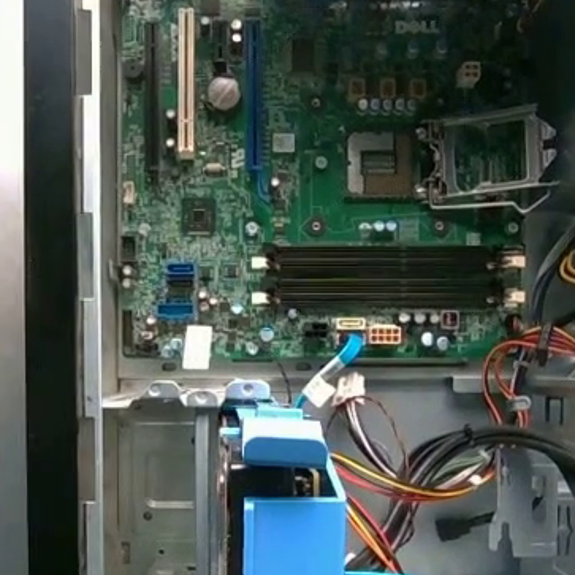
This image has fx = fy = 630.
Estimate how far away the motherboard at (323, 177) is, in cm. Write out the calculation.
Real size ≈ 24.4 cm
Edges: (121, 177), (540, 177)
Size in the image = 540 − 121 = 419 px
Distance = focal length × real size ÷ size in the image = 630 × 24.4 ÷ 419 = 36.7 cm
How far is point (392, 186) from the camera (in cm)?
37.4
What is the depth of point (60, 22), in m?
0.224
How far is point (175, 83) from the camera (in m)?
0.372
